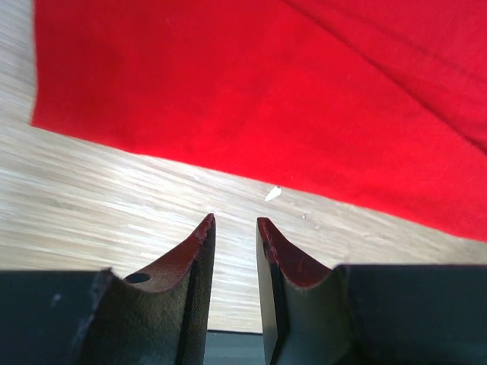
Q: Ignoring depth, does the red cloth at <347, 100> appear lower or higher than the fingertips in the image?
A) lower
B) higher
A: B
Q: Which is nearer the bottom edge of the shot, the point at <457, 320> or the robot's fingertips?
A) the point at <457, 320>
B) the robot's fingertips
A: A
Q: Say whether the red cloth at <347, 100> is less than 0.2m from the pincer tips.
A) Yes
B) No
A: A
